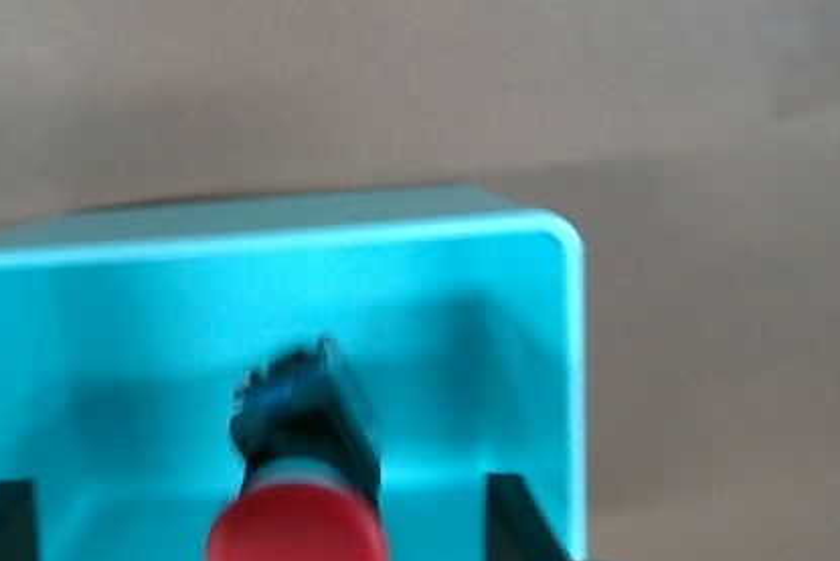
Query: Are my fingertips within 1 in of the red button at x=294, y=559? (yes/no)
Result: Yes
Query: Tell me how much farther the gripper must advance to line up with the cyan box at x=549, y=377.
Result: Approximately 1.3 cm
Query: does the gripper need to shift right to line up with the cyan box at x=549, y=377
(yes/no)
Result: Yes
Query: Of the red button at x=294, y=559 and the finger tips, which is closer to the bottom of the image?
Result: The red button at x=294, y=559
